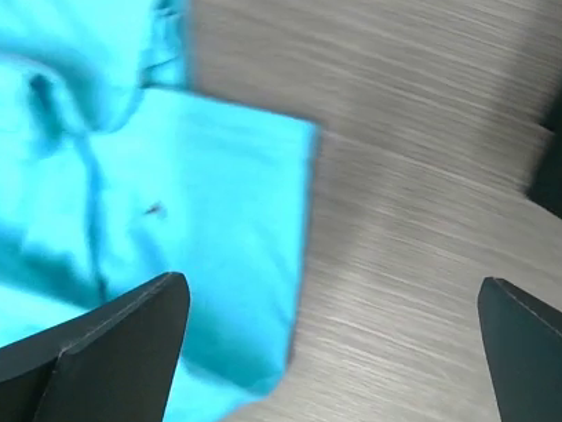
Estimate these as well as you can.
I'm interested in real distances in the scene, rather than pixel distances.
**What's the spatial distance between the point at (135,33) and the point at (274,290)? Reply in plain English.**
They're about 6.1 inches apart.

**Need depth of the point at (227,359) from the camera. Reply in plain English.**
Roughly 11.7 inches from the viewpoint.

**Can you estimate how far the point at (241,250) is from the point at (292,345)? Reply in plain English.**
Estimated: 2.4 inches.

